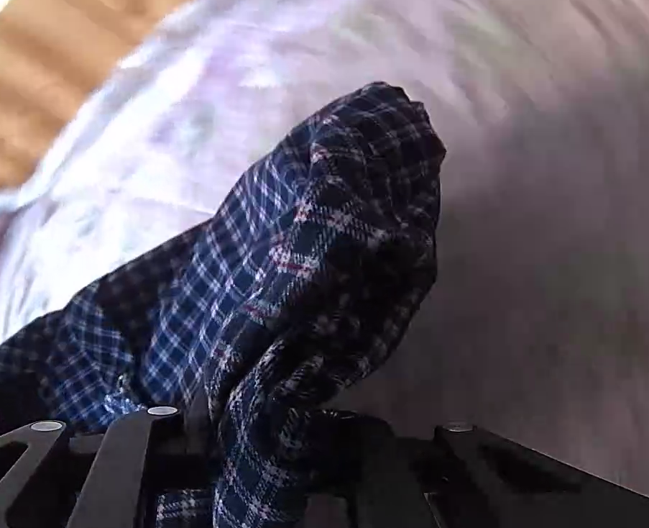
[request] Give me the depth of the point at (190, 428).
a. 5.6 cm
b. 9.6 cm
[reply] b. 9.6 cm
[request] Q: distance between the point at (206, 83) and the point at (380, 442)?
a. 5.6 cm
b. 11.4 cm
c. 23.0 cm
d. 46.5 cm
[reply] d. 46.5 cm
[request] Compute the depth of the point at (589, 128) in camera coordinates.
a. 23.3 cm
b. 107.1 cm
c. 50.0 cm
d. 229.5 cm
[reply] a. 23.3 cm
